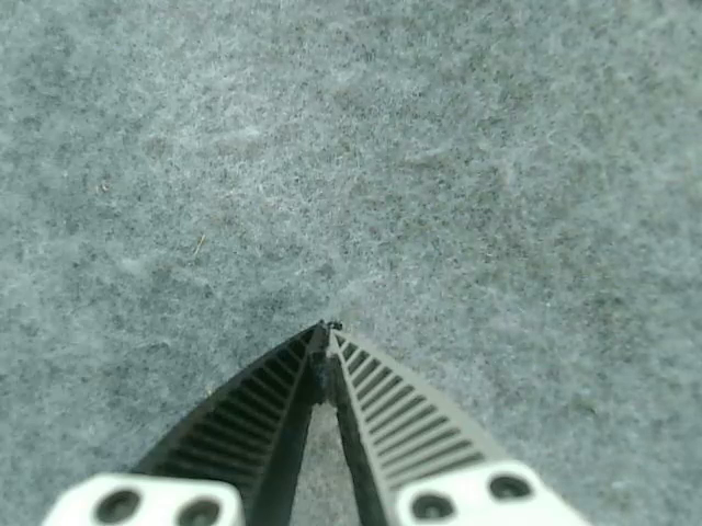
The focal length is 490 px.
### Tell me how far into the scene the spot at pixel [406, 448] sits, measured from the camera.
3.2 inches.

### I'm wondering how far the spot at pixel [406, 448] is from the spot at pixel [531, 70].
Just about 4.3 inches.

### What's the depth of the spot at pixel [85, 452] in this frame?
Maybe 5.4 inches.

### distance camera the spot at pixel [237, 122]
The spot at pixel [237, 122] sits about 5.6 inches away.

